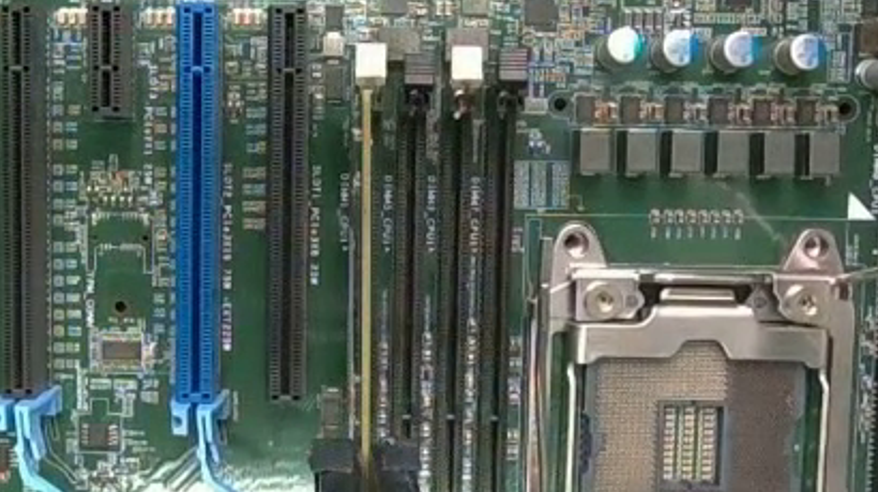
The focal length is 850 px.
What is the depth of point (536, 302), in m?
0.199
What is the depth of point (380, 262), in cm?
19.8
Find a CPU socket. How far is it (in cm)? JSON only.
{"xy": [690, 388], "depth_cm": 19.8}
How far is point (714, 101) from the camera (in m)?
0.196
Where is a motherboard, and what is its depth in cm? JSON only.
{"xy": [285, 142], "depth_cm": 19.6}
